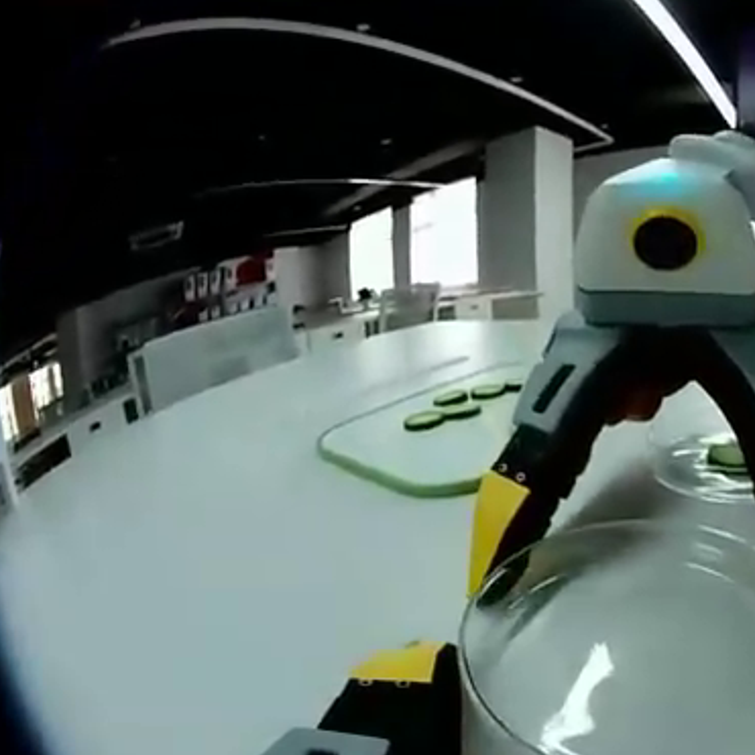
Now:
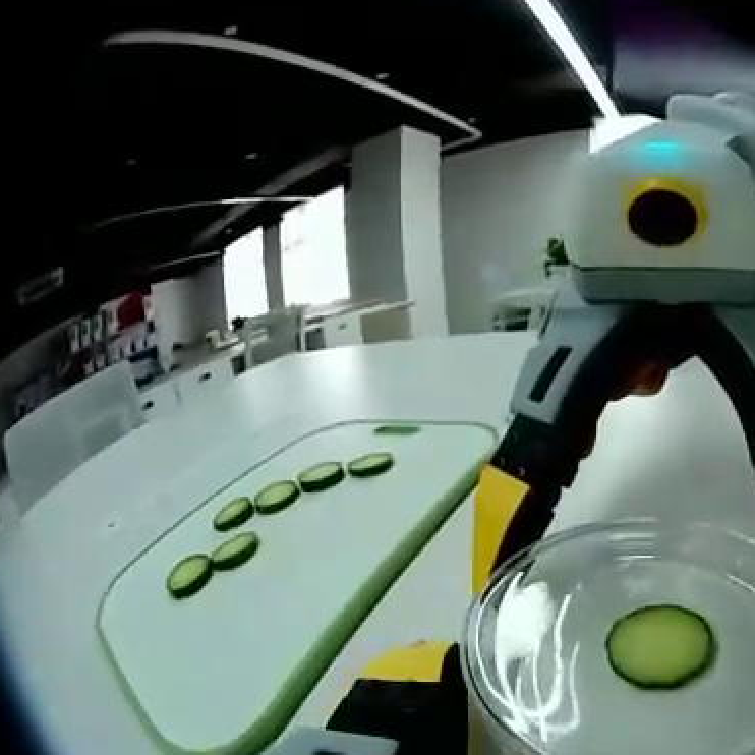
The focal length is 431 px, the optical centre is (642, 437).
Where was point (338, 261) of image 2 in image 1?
[469, 247]
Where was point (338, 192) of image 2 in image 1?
[470, 182]
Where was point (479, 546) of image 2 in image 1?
moved
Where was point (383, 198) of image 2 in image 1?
[516, 192]
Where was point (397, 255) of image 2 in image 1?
[529, 247]
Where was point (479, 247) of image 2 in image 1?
hidden
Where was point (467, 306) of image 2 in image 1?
hidden
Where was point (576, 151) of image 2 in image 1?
hidden
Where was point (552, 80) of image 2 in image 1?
[681, 93]
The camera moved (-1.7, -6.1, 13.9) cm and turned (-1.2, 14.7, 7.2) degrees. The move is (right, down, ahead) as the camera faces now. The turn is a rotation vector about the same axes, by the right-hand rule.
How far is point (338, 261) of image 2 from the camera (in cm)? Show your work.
Match in image 1: (469, 247)
Lens distortion: too large to triangulate
Depth ≈ 381.5 cm
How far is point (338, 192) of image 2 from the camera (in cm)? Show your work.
Match in image 1: (470, 182)
Lens distortion: too large to triangulate
Depth ≈ 356.4 cm
